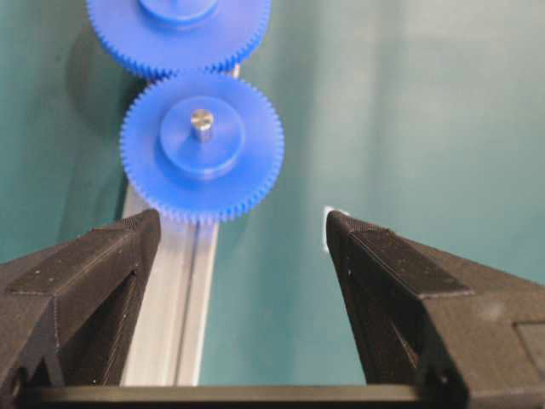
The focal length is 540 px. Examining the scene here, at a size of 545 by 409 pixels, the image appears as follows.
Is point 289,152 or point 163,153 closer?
point 163,153

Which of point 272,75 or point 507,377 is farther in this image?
point 272,75

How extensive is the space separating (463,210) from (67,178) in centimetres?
27.6

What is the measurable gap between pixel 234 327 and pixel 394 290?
0.240 meters

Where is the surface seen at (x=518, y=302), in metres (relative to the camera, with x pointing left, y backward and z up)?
(-0.044, -0.093, -0.018)

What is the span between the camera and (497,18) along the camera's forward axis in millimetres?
460

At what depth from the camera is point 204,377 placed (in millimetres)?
328

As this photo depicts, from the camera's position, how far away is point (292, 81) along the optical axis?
415mm

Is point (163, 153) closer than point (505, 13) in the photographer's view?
Yes

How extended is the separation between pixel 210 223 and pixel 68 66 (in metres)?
0.168

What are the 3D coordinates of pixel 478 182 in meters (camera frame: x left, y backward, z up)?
(-0.156, -0.392, 0.013)

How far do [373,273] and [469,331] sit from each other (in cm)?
3.6

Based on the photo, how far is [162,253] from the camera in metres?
0.347

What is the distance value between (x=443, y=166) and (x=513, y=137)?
6.6 cm

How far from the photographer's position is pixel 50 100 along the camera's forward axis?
15.39 inches

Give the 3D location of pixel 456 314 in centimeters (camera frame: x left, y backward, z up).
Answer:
(-3.3, -9.2, -1.9)

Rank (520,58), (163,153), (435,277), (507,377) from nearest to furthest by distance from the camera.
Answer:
(507,377)
(435,277)
(163,153)
(520,58)

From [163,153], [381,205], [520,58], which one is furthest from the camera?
[520,58]

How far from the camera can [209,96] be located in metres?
0.332

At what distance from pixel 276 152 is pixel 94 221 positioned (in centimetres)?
12.9

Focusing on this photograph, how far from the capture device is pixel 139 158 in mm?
324

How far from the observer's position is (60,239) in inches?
13.81

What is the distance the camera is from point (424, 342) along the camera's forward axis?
9.7 cm
